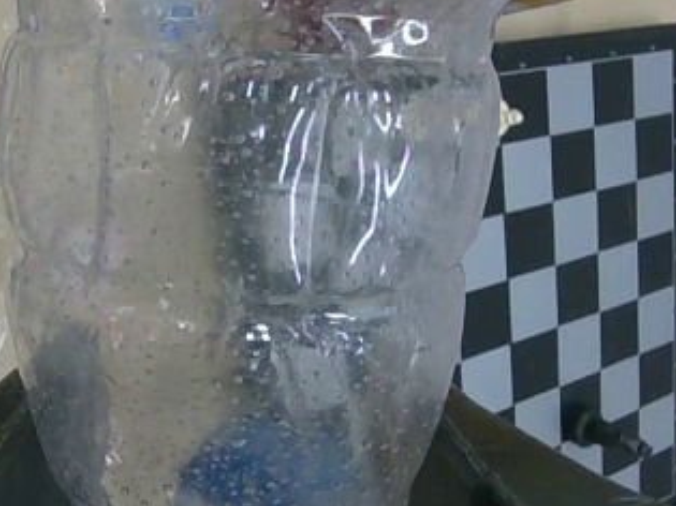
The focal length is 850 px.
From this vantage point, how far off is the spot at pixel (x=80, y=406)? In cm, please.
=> 8.8 cm
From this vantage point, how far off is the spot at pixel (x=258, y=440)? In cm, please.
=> 8.5 cm
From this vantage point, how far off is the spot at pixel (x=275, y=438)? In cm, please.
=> 8.6 cm
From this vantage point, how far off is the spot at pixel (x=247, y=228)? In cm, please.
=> 8.1 cm
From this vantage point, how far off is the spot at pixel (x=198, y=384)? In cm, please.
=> 8.4 cm
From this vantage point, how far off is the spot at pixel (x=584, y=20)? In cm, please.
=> 49.5 cm
